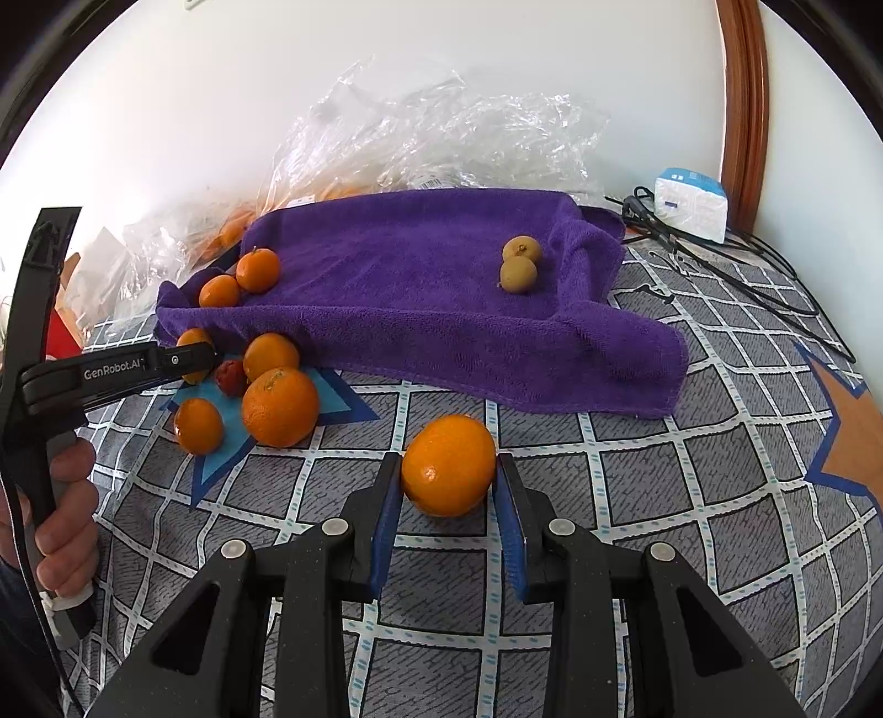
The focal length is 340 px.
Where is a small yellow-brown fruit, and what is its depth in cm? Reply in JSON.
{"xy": [516, 273], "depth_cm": 20.0}
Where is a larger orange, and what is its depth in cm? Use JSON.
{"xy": [448, 464], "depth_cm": 10.1}
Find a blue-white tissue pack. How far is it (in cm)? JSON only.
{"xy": [691, 200], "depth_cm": 25.9}
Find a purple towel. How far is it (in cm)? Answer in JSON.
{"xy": [387, 285], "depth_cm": 23.7}
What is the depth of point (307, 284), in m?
0.255
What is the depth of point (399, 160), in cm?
36.0
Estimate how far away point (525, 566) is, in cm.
6.6
